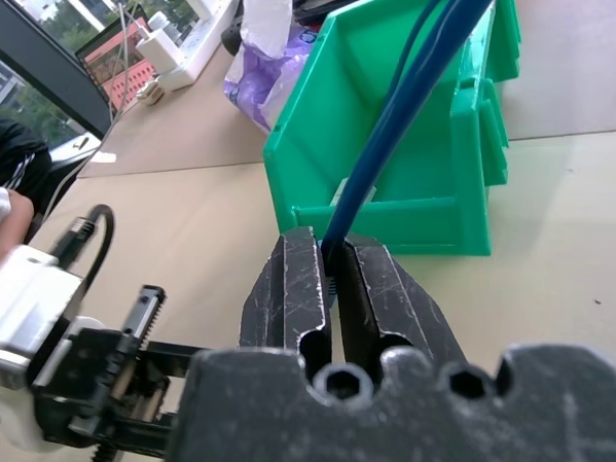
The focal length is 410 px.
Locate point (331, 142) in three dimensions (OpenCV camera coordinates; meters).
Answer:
(0.016, -0.061, 0.281)

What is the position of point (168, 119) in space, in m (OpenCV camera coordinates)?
(-0.208, -0.165, 0.596)

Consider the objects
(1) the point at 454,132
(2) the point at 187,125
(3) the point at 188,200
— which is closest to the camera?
(1) the point at 454,132

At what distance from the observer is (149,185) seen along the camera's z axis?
0.50 meters

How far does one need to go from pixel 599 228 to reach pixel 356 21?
8.12 inches

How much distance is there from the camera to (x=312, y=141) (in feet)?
0.87

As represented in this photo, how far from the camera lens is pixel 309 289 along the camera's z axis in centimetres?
7.1

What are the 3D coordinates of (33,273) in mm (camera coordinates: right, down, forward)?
(-119, 18, 170)

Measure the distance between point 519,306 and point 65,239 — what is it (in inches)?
9.25

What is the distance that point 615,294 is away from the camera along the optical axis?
17.4 centimetres

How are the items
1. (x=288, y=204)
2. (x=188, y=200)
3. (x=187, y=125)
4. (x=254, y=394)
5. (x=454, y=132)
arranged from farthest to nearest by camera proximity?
(x=187, y=125) → (x=188, y=200) → (x=288, y=204) → (x=454, y=132) → (x=254, y=394)

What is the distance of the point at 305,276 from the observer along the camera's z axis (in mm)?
75

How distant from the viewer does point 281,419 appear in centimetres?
4.8

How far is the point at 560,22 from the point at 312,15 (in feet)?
0.91

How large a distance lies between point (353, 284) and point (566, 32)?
0.29m

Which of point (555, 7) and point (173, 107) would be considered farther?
point (173, 107)

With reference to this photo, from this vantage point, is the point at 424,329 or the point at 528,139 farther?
the point at 528,139

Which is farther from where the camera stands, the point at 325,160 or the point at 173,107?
the point at 173,107

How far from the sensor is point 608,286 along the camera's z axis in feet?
0.58

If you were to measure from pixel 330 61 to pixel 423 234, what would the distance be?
0.15 metres

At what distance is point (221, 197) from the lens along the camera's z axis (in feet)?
1.27

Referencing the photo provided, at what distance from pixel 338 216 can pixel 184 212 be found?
0.35 meters

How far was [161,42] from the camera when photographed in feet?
1.94
